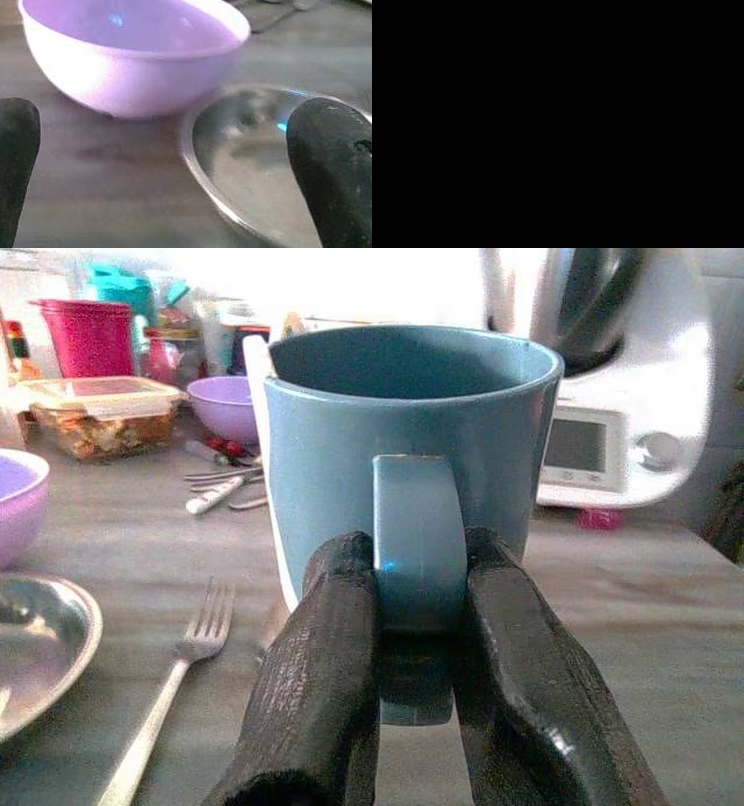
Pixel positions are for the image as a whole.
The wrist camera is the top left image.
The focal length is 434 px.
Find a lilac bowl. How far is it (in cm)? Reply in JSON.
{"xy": [131, 41], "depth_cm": 31.0}
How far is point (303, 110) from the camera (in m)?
0.097
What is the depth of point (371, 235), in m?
0.064
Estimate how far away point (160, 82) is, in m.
0.221
